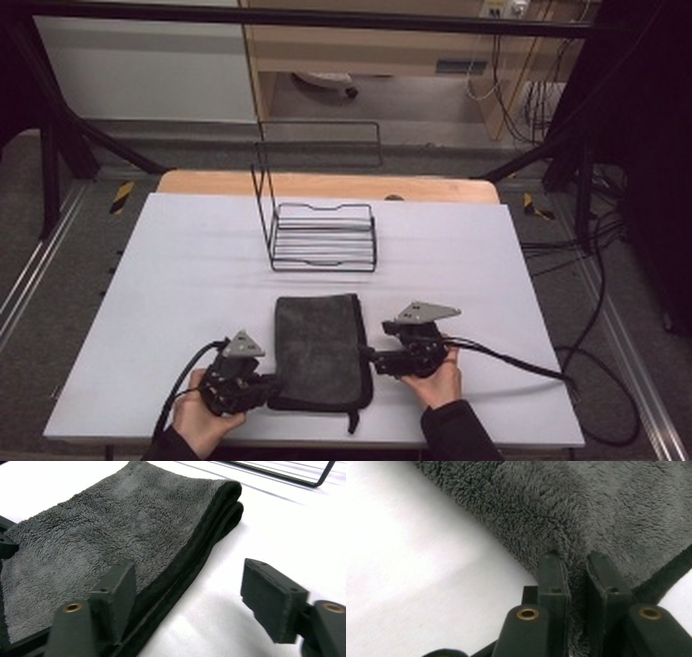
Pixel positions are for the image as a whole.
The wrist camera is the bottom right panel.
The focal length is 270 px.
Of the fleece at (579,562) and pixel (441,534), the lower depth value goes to the fleece at (579,562).
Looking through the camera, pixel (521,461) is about 0.124 m away.
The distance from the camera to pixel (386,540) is 0.127 m.
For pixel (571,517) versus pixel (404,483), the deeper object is pixel (404,483).
